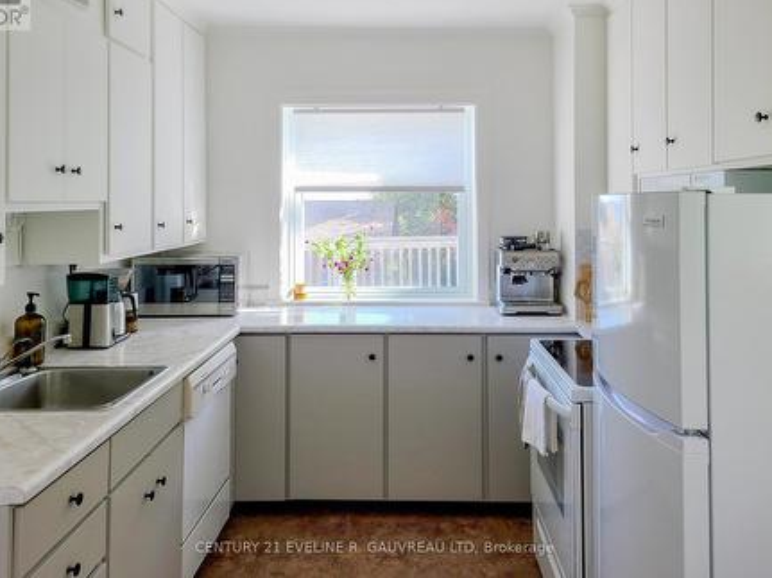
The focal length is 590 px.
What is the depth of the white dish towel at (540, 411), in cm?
212.1
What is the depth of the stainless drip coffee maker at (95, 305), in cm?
233.6
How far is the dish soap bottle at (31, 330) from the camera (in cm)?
212.9
